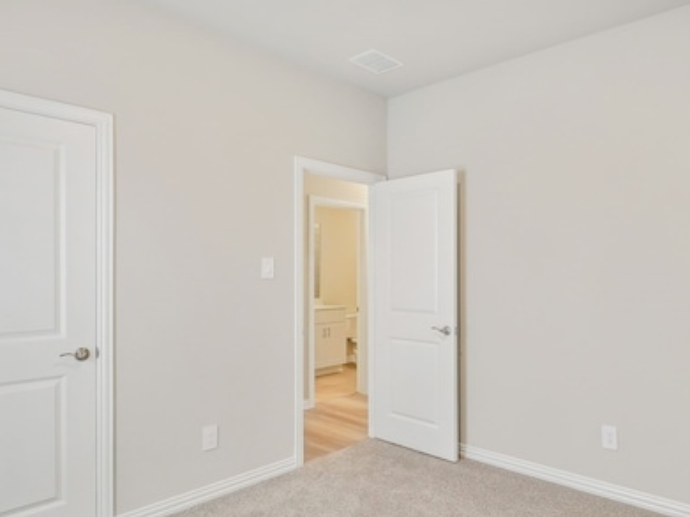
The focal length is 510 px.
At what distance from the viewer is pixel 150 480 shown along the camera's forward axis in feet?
8.81

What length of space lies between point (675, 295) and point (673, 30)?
1385mm

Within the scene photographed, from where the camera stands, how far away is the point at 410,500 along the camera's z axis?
2770 millimetres

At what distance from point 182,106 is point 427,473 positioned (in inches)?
103

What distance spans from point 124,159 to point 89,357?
38.6 inches

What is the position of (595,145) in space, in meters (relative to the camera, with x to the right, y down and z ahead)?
(1.46, -0.65, 2.85)

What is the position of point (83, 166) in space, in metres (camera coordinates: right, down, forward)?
(-1.21, -0.42, 2.55)

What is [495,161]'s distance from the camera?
3.34m

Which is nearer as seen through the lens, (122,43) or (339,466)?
(122,43)

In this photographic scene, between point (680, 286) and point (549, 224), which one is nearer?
point (680, 286)

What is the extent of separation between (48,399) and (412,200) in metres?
2.45

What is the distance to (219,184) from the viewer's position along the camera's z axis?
3.02 m

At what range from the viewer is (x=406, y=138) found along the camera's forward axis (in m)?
3.91

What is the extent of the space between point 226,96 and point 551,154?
6.45 ft

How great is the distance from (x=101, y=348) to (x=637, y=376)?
9.12 ft

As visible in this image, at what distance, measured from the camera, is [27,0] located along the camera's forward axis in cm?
242

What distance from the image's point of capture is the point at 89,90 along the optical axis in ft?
8.49

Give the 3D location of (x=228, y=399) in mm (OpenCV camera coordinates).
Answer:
(-667, 835, 3018)

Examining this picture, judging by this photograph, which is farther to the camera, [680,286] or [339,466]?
[339,466]

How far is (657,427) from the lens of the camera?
8.35ft

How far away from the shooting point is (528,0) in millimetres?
2560
